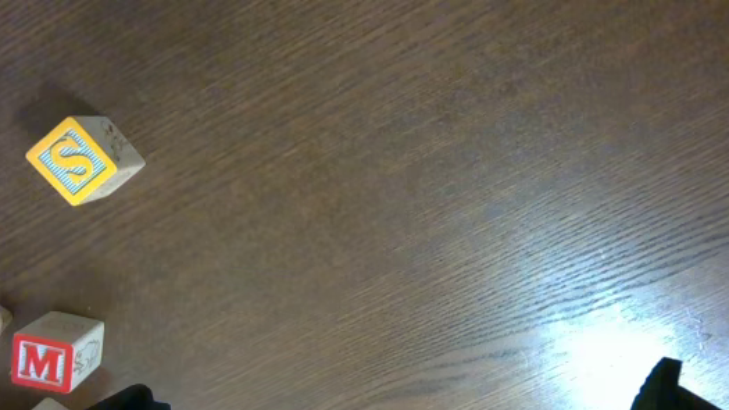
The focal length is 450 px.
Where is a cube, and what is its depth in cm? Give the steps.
Location: (85, 159)
Endpoints: (52, 187), (119, 130)
Size in pixels = sqrt((119 - 52)^2 + (187 - 130)^2) = 88 px
Actual size: about 4.1 cm
Distance = focal length * actual size / size in pixels = 450 * 4.1 / 88 = 21.0 cm
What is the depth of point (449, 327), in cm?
27.3
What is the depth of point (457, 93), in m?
0.236
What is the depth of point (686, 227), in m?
0.262
